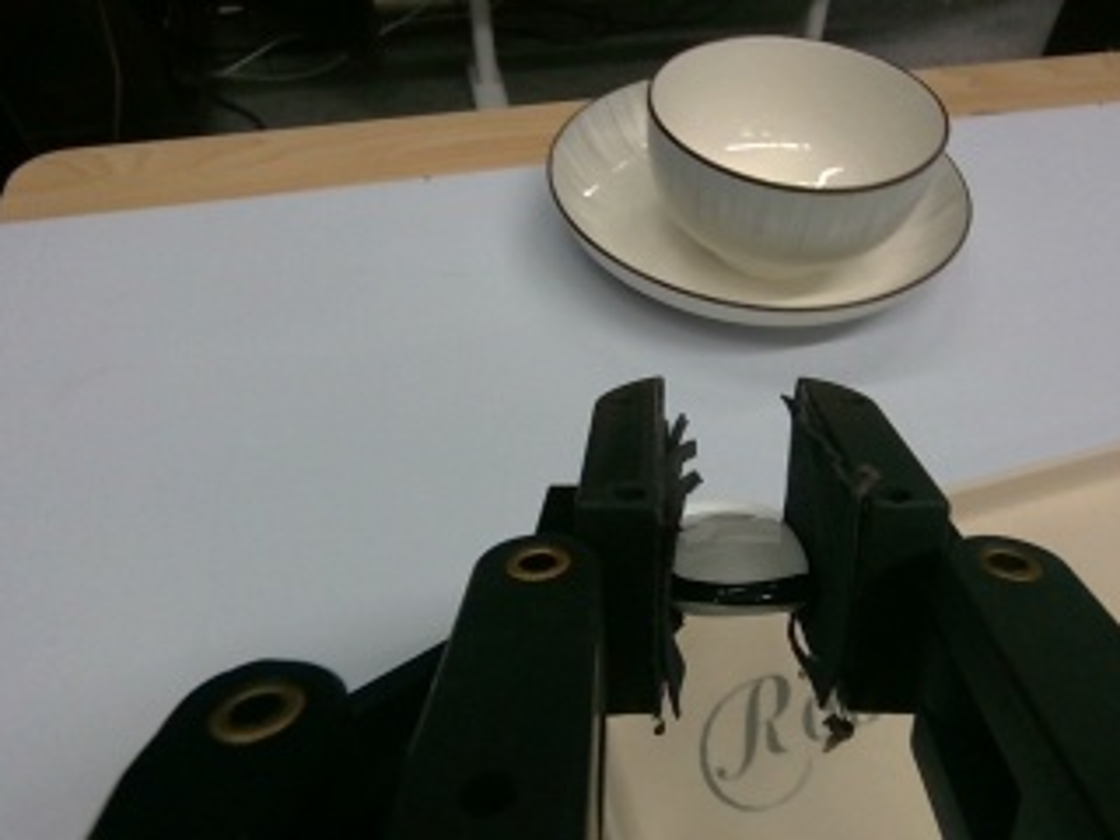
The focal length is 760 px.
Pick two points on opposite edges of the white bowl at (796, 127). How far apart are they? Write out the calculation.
Real span ≈ 10.6 cm
Edge pixels: (652, 155), (939, 155)
Span in the image = 939 - 652 = 287 px
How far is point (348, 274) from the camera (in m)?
0.32
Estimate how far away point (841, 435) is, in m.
0.09
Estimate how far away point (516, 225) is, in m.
0.35
